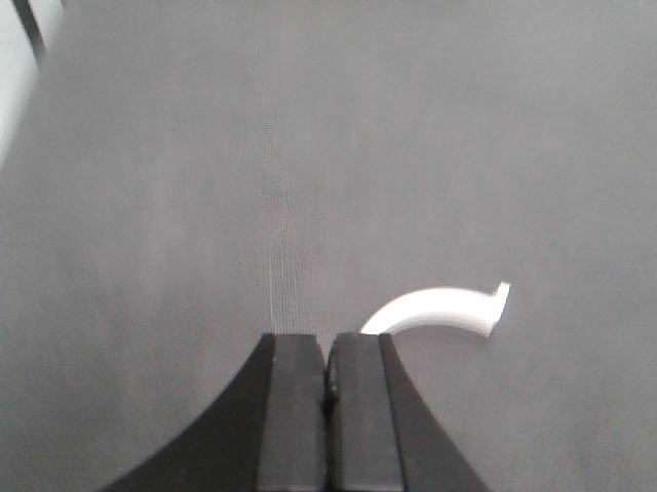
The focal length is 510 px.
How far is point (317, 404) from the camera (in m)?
0.086
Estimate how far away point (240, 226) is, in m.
0.419
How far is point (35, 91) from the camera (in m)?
0.493
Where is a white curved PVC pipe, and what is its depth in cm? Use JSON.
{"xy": [468, 310], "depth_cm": 39.1}
